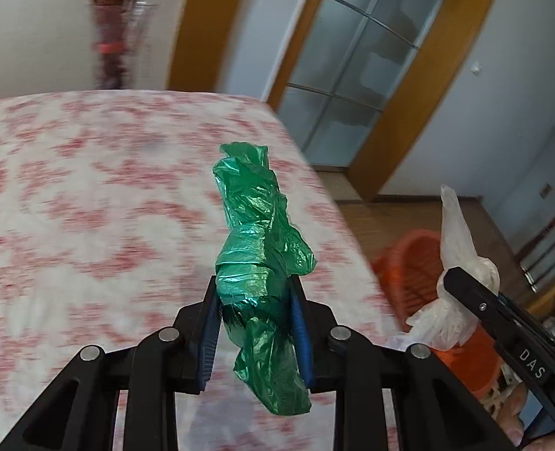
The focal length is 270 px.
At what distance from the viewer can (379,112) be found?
1.590 m

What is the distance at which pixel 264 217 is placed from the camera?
120mm

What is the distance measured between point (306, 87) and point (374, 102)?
52.9cm

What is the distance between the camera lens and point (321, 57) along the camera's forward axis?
1.141 metres

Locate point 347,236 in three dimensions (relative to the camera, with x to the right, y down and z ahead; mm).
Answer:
(81, 13, 300)

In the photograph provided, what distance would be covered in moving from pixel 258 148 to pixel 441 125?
1.821 m

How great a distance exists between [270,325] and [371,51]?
1.568 meters

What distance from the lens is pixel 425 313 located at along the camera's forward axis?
0.521 ft

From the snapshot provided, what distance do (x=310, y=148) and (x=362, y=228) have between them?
60.3 centimetres

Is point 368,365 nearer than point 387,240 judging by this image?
Yes

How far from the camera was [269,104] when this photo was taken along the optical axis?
923mm

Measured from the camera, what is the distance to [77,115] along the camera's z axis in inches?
10.42

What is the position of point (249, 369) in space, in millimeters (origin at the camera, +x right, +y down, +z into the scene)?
(-10, 55, 91)

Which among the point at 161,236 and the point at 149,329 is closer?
the point at 149,329

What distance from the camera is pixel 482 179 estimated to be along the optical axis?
8.409 feet

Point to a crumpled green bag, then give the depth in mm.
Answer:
(264, 281), 98 mm

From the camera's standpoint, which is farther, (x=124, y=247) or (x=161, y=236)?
(x=161, y=236)

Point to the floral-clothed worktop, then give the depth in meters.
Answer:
(40, 216), 0.167 meters

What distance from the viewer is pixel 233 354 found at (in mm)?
171
